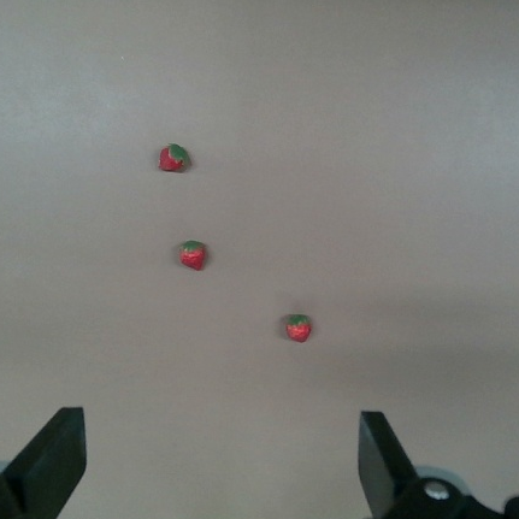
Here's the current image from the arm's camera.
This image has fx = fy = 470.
The arm's lateral step to align the jaws with the strawberry near (194, 251) is 0.063 m to the left.
Looking down the gripper's axis, the fingertips are behind the strawberry near (194, 251) by 0.422 m.
In gripper coordinates, the vertical delta from the gripper's pointing axis to the strawberry near (194, 251) is 0.010 m up.
